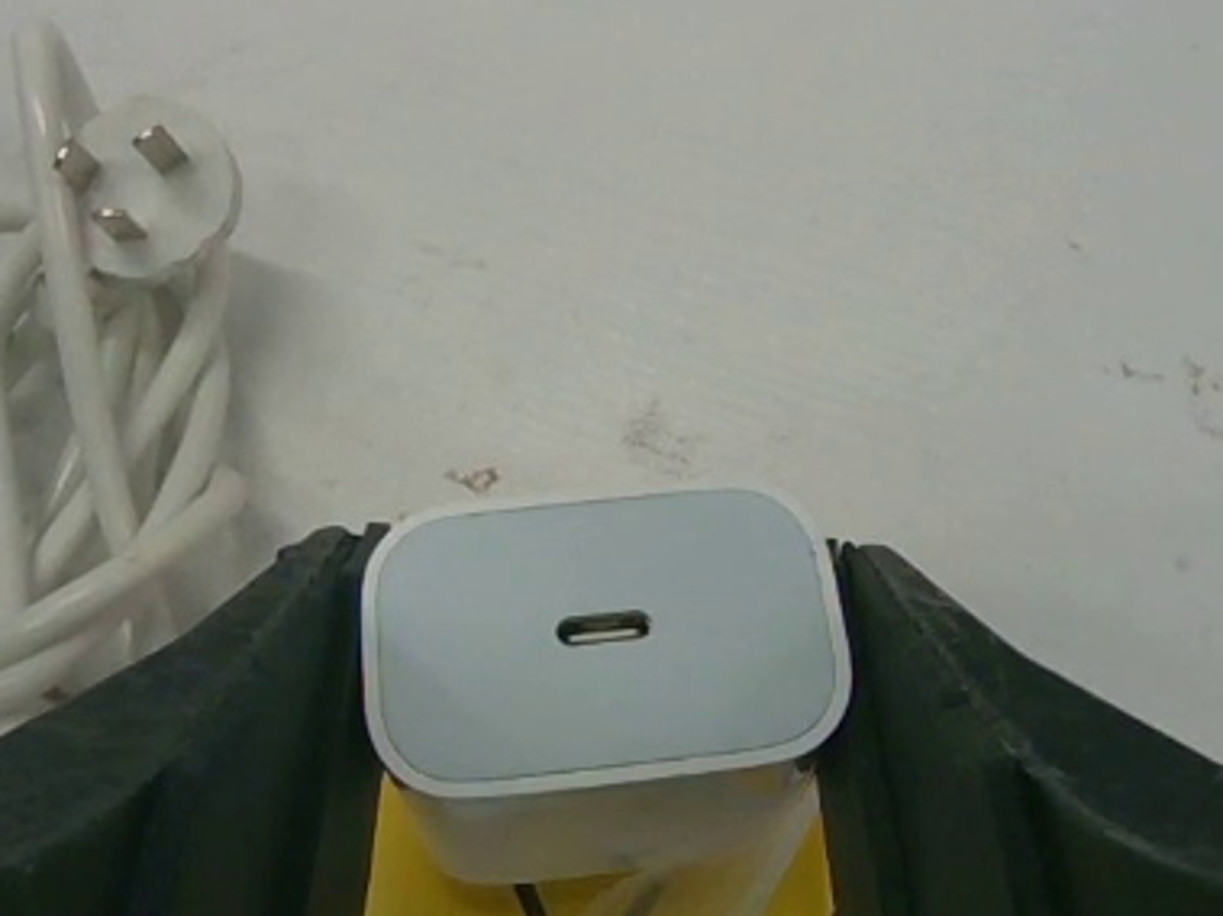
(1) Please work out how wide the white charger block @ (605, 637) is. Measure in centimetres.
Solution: 4.2 cm or so.
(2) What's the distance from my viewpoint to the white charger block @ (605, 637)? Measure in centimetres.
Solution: About 12.4 cm.
